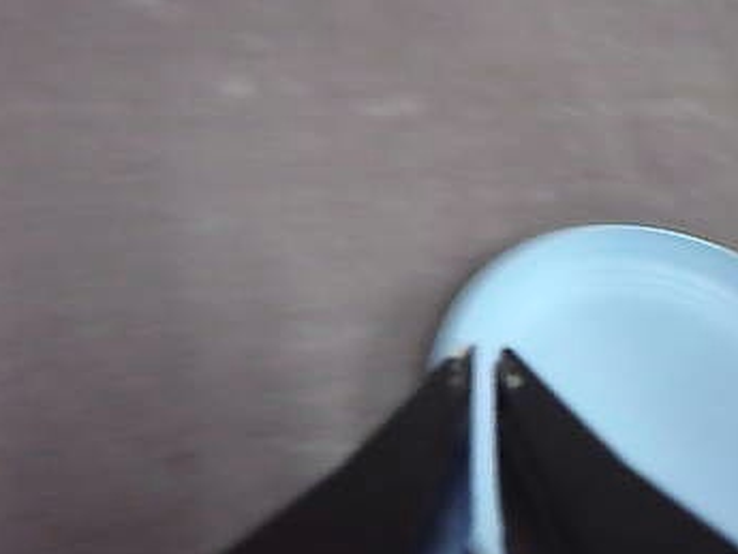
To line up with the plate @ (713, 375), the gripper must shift right.
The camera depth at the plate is 0.426 meters.
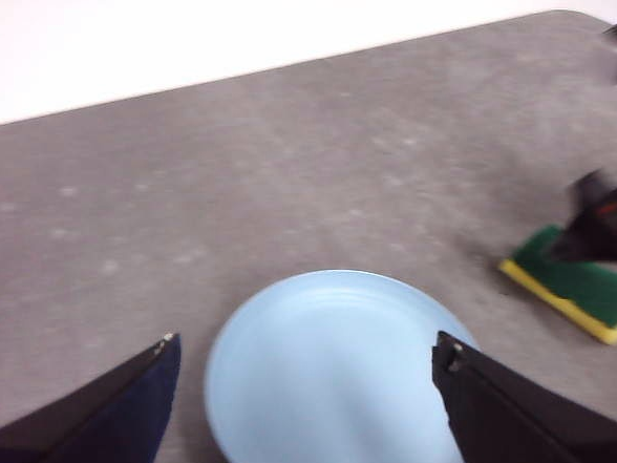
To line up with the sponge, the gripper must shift right.
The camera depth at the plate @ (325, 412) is 0.346 meters.
